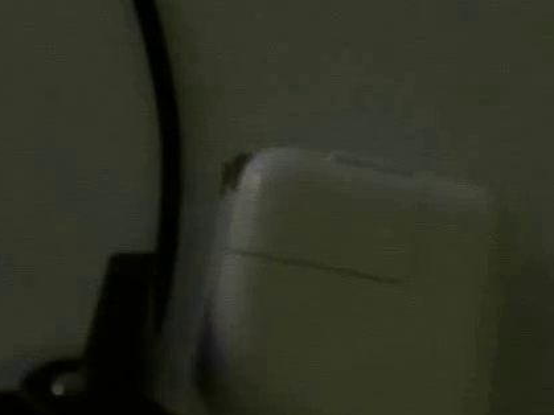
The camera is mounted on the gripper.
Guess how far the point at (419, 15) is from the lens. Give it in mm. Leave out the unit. 191
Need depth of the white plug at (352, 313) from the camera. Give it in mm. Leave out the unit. 151
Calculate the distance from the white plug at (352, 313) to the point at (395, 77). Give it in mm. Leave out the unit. 58
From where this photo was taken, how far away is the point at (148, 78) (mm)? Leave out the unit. 181
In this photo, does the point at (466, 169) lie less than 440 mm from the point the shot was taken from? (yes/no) Yes
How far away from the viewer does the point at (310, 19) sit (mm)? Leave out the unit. 187
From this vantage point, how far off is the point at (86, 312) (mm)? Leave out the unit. 177
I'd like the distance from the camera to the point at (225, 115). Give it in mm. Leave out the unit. 183
